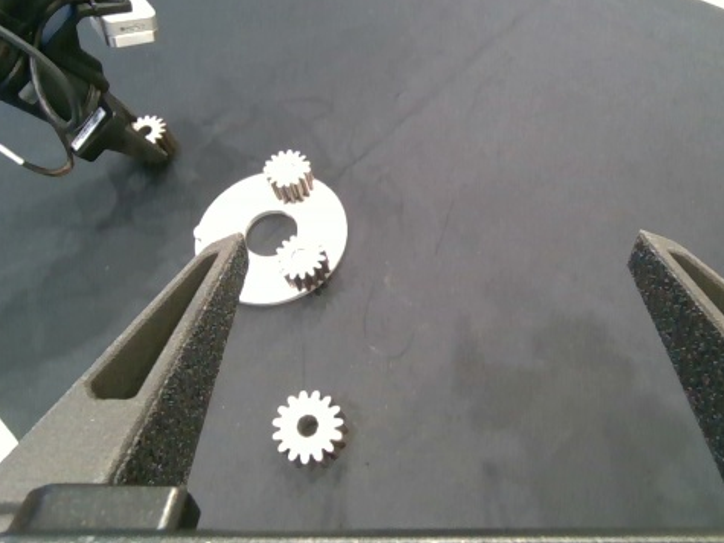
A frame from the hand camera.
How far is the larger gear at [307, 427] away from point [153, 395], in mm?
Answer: 302 millimetres.
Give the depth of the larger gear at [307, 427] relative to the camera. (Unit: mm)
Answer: 365 millimetres.
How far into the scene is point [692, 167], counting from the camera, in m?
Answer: 0.448 metres.
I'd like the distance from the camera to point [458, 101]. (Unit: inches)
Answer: 20.4 inches.
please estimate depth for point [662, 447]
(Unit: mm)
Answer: 346 millimetres.
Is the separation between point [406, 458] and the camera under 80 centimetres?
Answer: Yes.
